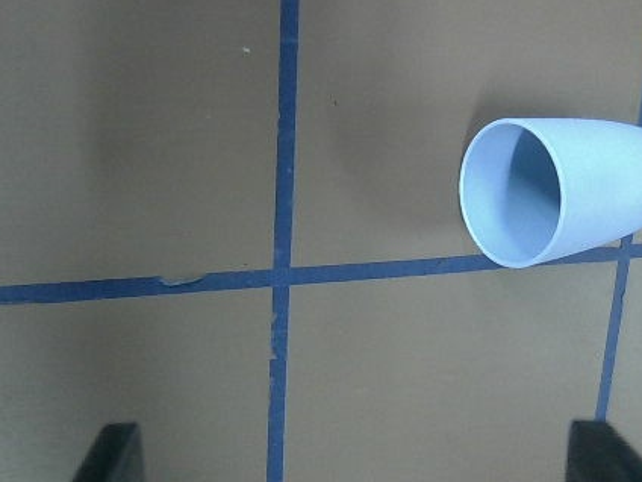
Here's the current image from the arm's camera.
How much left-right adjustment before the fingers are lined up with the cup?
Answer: 12.1 cm to the right.
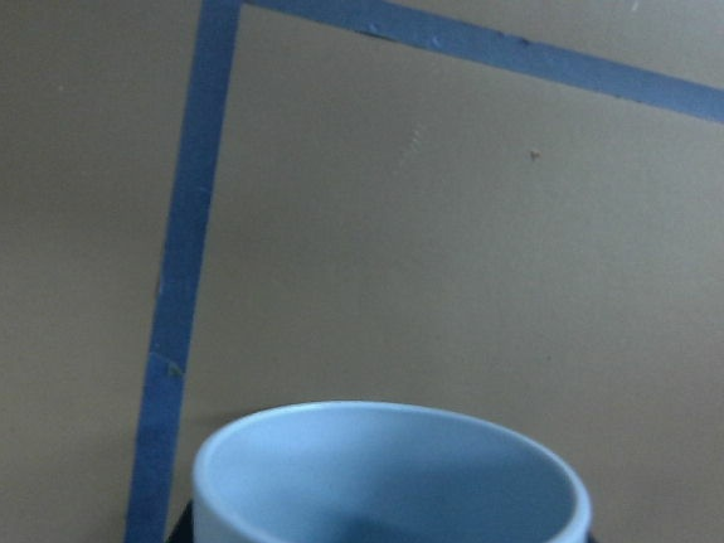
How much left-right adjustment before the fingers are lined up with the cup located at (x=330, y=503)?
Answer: 1.0 cm to the left.
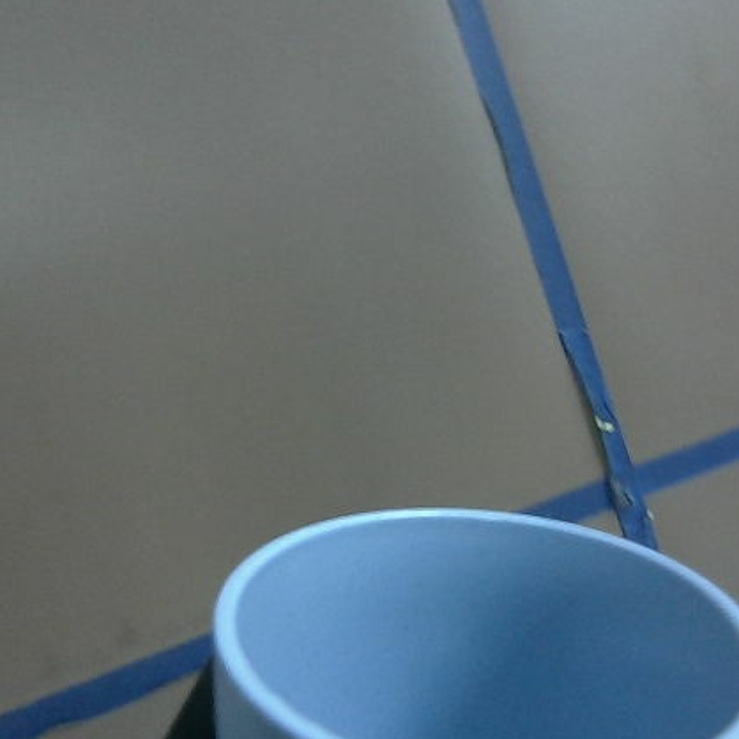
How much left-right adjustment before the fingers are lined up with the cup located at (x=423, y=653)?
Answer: 0.7 cm to the left.
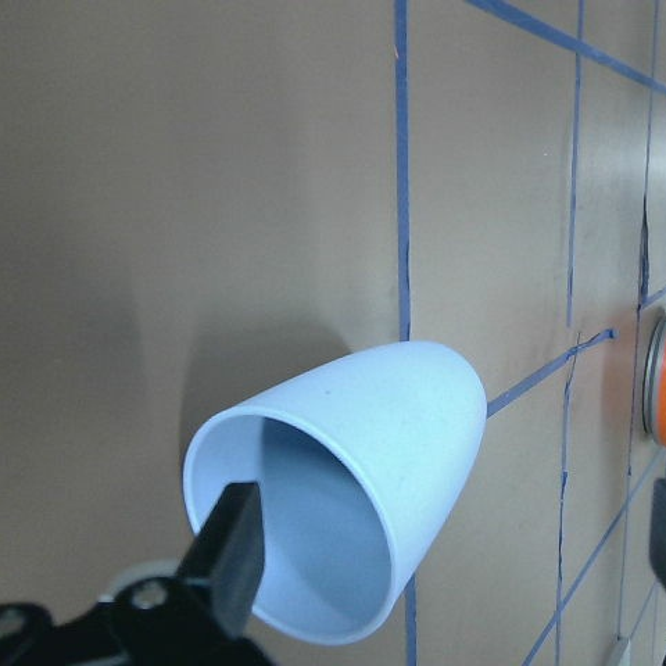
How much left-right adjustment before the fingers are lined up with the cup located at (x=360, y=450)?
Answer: 2.6 cm to the left.
